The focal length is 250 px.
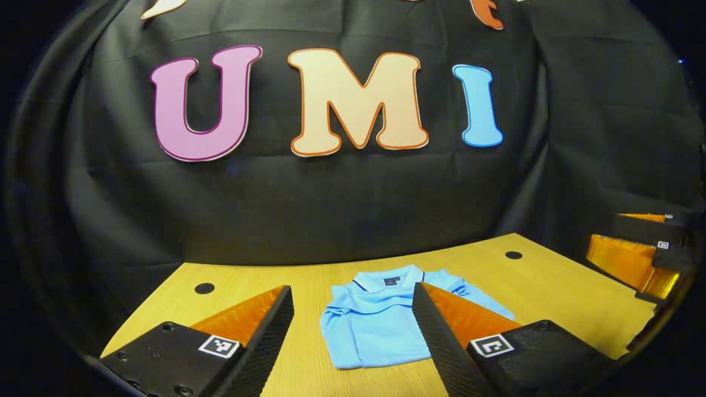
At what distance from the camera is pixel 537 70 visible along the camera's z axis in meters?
0.576

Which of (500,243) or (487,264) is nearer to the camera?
(487,264)

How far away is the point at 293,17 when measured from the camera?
1.473ft

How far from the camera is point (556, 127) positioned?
0.621 metres

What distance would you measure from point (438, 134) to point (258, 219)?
51.6cm

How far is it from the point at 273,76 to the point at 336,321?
1.967 ft

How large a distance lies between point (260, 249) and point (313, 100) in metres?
0.437

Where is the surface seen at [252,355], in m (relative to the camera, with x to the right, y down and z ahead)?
(-0.039, 0.071, 0.069)

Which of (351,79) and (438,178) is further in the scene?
(438,178)

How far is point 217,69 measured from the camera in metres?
0.435

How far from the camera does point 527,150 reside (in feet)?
2.121

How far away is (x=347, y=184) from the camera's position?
0.565 meters

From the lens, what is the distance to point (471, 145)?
597mm

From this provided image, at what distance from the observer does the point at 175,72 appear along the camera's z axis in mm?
403

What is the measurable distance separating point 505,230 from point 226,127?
35.71 inches

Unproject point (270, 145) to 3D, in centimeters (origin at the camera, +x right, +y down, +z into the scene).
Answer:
(-18.7, -13.3, 50.9)

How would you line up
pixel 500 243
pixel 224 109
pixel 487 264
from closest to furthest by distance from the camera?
pixel 224 109, pixel 487 264, pixel 500 243

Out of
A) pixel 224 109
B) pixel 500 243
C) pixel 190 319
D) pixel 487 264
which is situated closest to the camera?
pixel 190 319

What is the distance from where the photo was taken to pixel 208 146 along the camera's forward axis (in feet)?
1.557

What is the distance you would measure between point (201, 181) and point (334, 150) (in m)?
0.337

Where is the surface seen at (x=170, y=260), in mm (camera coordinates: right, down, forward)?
(-539, 219, 536)

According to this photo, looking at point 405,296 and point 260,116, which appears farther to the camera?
point 260,116

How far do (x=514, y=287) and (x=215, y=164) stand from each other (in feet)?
2.448
